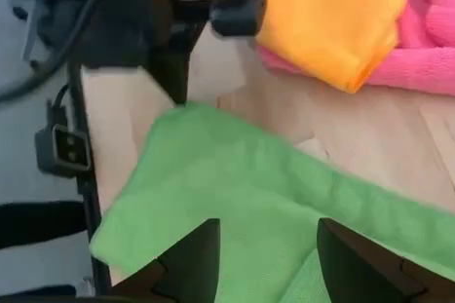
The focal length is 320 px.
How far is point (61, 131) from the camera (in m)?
0.328
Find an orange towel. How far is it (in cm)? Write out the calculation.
Position in the image: (331, 34)
Edge pixels: (264, 45), (395, 45)
Size in the image = 395 - 264 = 131 px
True size ≈ 11.4 cm
Depth = focal length * true size / size in the image = 320 * 11.4 / 131 = 27.8 cm
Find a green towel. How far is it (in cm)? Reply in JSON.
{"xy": [219, 170], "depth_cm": 31.5}
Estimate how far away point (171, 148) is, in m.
0.334
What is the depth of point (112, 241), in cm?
33.1
